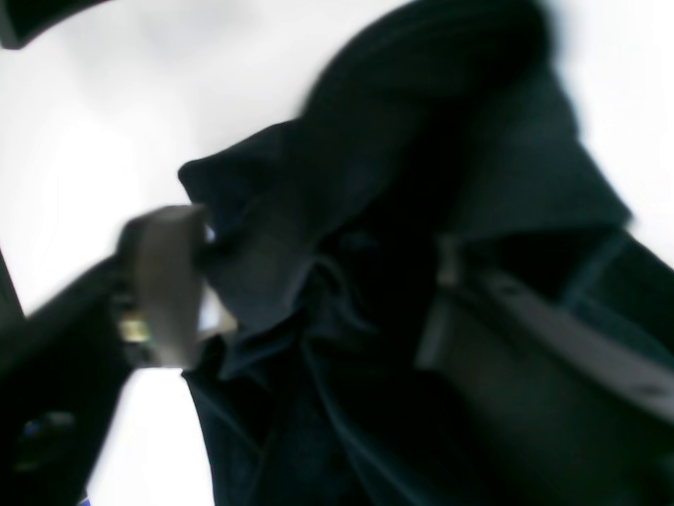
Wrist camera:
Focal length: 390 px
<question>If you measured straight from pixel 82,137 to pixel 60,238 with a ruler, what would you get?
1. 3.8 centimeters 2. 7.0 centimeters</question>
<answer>2</answer>
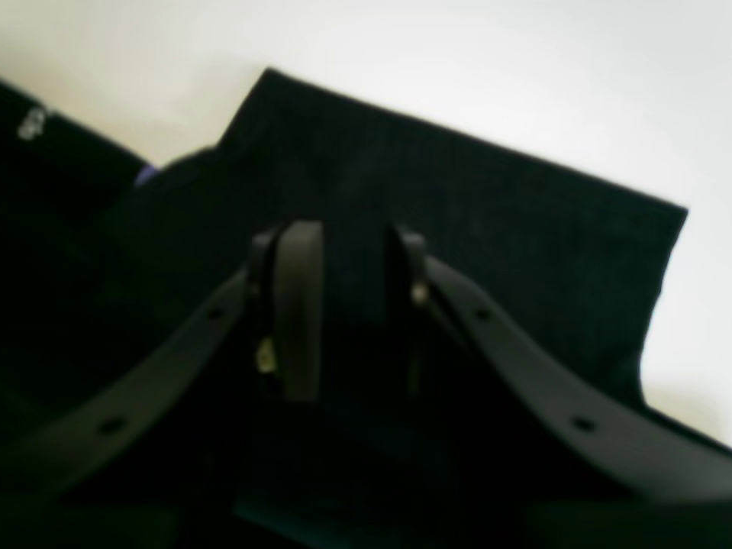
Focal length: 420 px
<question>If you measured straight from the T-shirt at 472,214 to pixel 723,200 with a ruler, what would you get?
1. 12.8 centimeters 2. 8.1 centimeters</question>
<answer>1</answer>
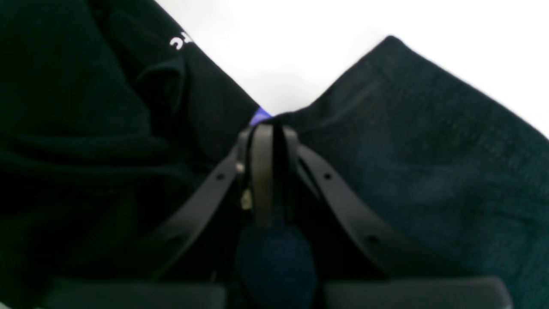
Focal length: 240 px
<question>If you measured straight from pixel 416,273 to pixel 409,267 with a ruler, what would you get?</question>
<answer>0.2 centimeters.</answer>
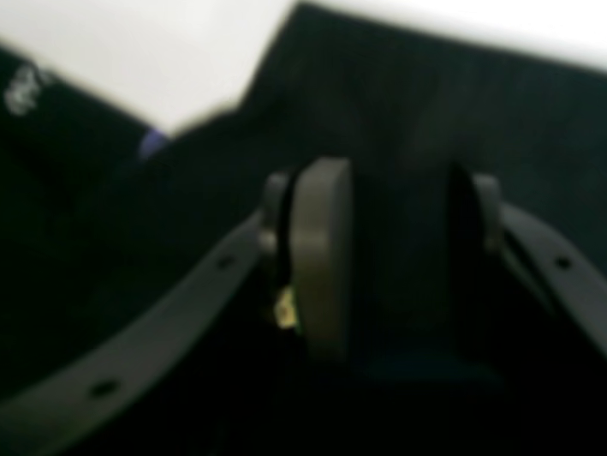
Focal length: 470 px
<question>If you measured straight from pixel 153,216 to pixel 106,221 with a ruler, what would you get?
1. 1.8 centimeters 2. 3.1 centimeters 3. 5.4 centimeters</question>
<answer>1</answer>
